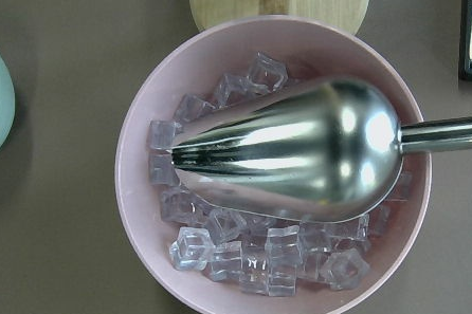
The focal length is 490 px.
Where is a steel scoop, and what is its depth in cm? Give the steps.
Location: (313, 151)
Endpoints: (355, 79), (391, 187)
Apparent size = √((391 - 355)² + (187 - 79)²) = 114 px
Actual size ≈ 7.0 cm
Depth = focal length · actual size / apparent size = 490 · 7.0 / 114 = 30.1 cm
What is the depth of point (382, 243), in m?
0.34
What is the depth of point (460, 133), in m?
0.28
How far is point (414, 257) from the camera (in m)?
0.40
